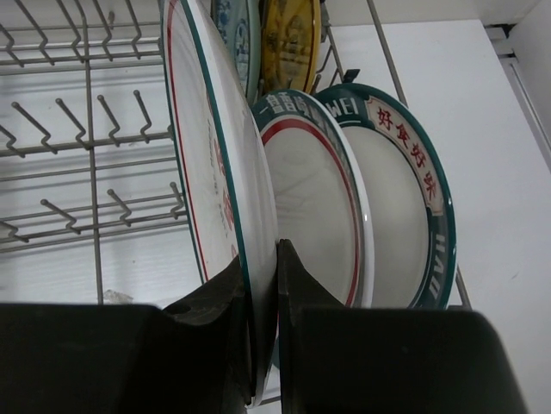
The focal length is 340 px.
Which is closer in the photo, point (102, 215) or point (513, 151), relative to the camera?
point (102, 215)

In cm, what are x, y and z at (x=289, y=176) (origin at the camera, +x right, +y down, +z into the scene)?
(0.5, -1.9, 22.9)

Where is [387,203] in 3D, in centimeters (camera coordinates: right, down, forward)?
(6.7, 0.0, 21.6)

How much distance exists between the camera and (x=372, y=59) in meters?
0.46

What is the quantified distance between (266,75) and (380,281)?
0.27 meters

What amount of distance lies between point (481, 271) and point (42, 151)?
496 millimetres

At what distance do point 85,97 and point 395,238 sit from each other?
0.35 metres

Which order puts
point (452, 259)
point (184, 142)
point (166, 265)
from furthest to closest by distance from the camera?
1. point (166, 265)
2. point (184, 142)
3. point (452, 259)

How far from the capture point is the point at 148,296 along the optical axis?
32.4cm

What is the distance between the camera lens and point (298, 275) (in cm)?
9.9

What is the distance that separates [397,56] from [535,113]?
9.20 inches

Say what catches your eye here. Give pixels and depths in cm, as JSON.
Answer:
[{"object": "blue patterned plate", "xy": [241, 34], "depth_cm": 30.5}, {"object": "teal-rimmed plate", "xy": [310, 215], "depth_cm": 21.2}, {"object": "yellow plate", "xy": [289, 44], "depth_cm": 33.3}]

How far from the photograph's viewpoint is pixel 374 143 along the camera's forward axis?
225 mm

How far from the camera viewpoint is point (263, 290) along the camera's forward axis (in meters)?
0.10

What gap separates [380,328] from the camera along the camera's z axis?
3.2 centimetres

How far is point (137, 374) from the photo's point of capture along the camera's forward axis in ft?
0.10

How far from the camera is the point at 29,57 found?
0.36 m
